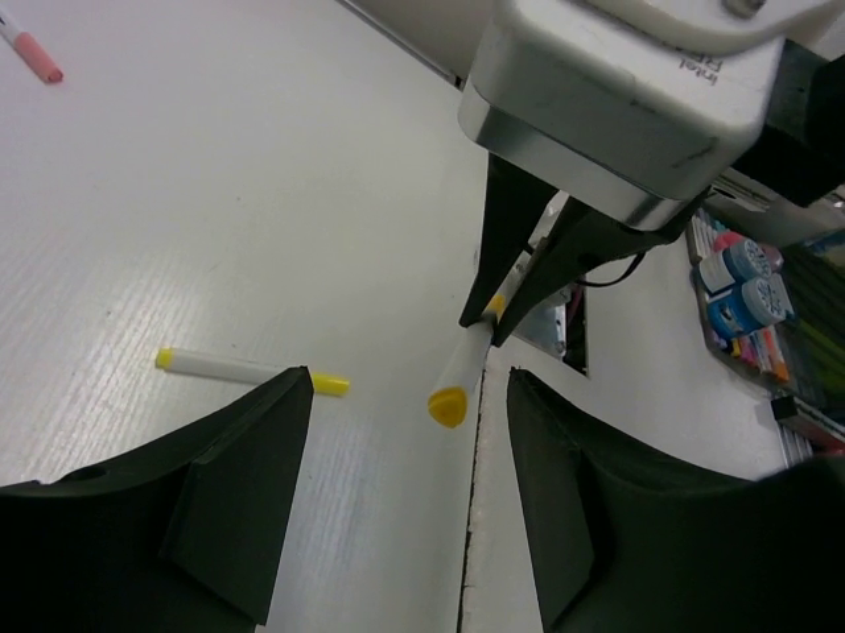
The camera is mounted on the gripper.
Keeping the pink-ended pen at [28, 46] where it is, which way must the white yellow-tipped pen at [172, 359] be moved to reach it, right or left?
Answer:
left
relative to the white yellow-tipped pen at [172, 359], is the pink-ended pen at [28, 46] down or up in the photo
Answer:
up
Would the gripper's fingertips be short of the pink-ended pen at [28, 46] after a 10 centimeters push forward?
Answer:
yes
